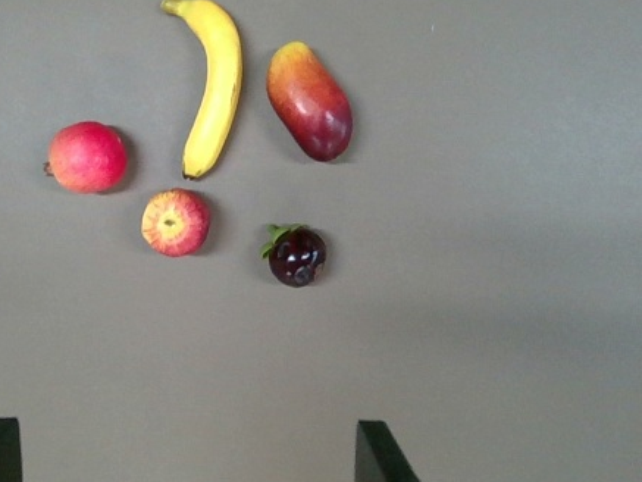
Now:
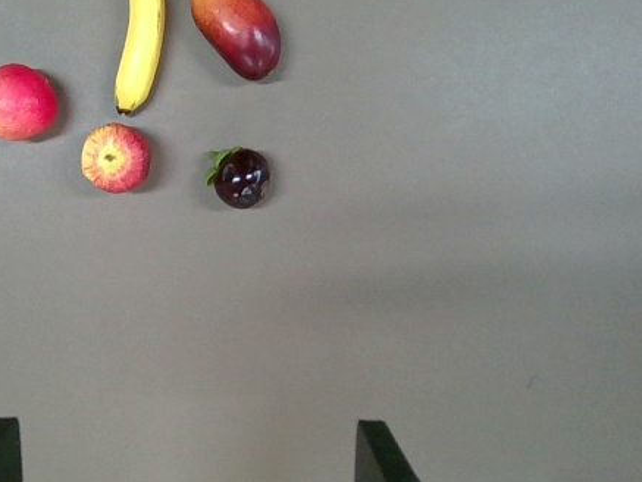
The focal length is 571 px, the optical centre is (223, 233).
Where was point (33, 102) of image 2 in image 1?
[103, 161]
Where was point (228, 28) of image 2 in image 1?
[300, 110]
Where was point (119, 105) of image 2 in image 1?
[185, 170]
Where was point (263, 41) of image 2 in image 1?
[334, 125]
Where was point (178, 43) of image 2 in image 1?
[251, 115]
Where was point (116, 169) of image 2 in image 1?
[174, 235]
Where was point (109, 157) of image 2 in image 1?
[169, 223]
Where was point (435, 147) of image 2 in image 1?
[503, 248]
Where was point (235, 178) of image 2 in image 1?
[290, 257]
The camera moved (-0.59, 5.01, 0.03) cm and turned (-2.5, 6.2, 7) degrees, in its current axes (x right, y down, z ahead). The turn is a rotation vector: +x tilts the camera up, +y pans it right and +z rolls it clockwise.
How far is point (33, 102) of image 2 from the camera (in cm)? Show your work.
Match in image 1: (103, 161)
Lens distortion: small
Corrected for the turn = (103, 161) rotated by (2.5, -6.2, -7) degrees = (26, 153)
Disparity in y = 153 − 102 = 51 px
Pixels from centre = 153 − 233 = -80 px
Depth = (focal length × move down − pixels from centre × move ahead) ÷ disparity = (571 × 5.01 − (-80) × 0.03) ÷ 51 = (2860.71 − (-2.4)) ÷ 51 = 2863.11 ÷ 51 = 56.1 cm
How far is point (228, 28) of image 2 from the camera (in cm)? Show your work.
Match in image 1: (300, 110)
Lens distortion: small
Corrected for the turn = (300, 110) rotated by (2.5, -6.2, -7) degrees = (221, 80)
Disparity in y = 80 − 28 = 52 px
Pixels from centre = 80 − 233 = -153 px
Depth = (focal length × move down − pixels from centre × move ahead) ÷ disparity = (571 × 5.01 − (-153) × 0.03) ÷ 52 = (2860.71 − (-4.59)) ÷ 52 = 2865.3 ÷ 52 = 55.1 cm
